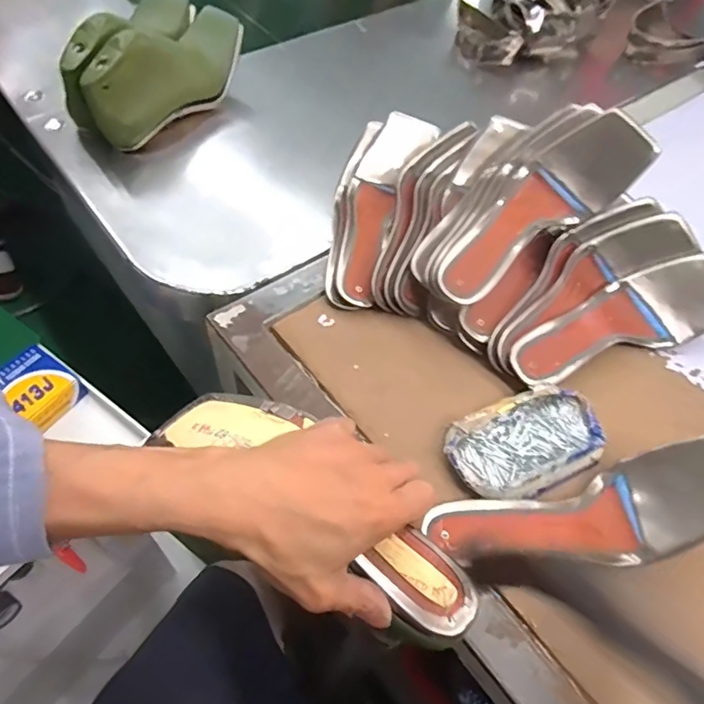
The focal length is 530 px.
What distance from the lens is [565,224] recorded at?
1.705 feet

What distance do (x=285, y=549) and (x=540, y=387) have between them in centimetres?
28.9

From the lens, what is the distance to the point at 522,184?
52.0cm

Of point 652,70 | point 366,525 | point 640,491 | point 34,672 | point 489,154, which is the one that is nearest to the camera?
point 366,525

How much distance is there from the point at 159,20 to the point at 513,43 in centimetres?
48.9

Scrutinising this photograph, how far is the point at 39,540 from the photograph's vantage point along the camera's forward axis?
0.24 metres

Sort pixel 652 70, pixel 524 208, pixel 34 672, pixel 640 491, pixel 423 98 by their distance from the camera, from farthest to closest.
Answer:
pixel 423 98, pixel 652 70, pixel 34 672, pixel 524 208, pixel 640 491

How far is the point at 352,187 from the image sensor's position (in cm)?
58.7

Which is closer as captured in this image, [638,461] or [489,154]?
[638,461]

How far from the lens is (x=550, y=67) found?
0.85m

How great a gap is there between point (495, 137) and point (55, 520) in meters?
0.53

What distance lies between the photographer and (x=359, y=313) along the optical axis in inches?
20.34

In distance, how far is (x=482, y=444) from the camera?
1.456 feet

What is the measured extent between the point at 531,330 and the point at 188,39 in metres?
0.57

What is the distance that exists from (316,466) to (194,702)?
341 millimetres

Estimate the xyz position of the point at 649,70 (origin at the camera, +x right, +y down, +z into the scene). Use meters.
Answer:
(0.466, -0.440, 0.876)

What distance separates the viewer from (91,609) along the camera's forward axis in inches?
28.88

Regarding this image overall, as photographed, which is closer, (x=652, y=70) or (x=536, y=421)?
(x=536, y=421)

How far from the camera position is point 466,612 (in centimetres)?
30.6

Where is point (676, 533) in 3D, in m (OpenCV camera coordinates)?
(0.234, 0.131, 0.386)

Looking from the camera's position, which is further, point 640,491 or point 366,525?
point 640,491

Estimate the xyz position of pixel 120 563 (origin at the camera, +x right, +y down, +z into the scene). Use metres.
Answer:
(-0.346, 0.316, 0.768)

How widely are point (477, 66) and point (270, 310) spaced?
56.8 cm
